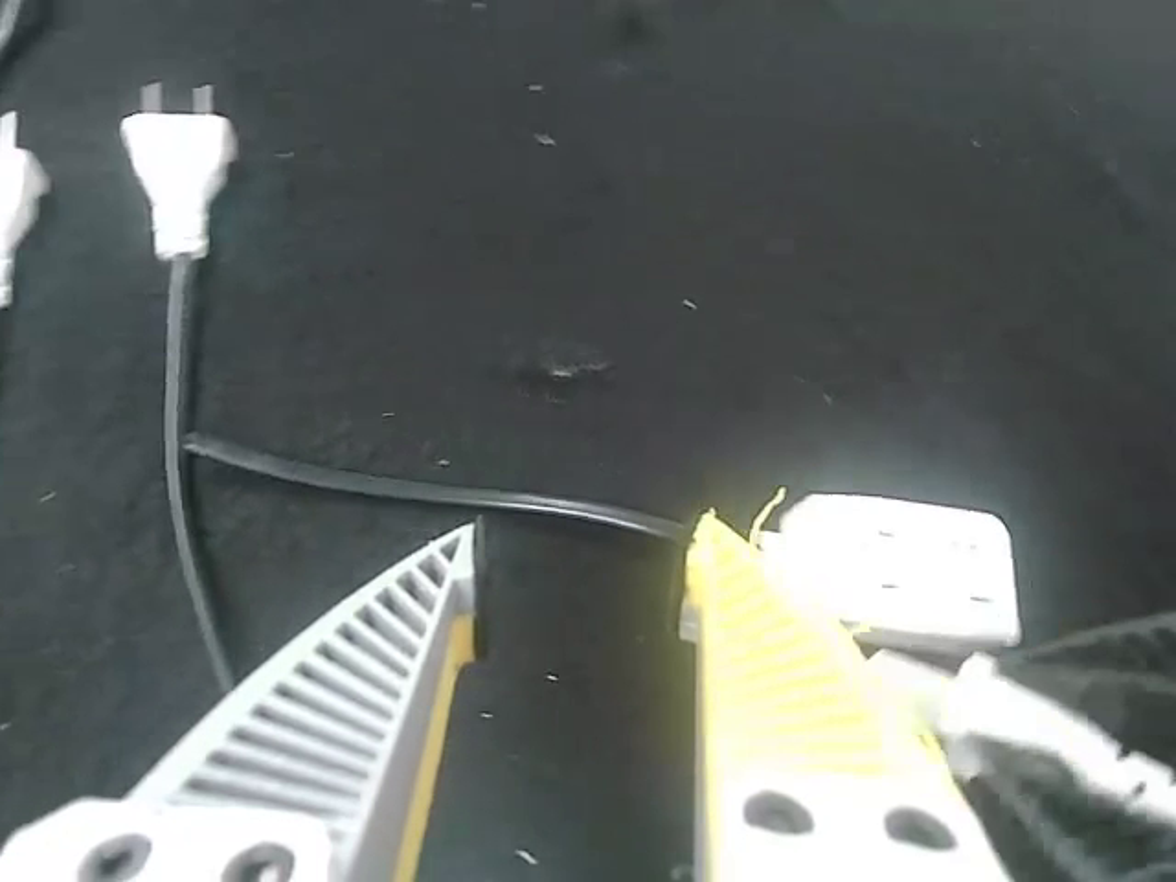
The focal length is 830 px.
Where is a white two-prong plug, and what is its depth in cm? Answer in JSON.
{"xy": [180, 151], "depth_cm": 22.2}
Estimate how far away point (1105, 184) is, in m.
0.287
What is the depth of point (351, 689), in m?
0.097
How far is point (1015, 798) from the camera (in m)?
0.126
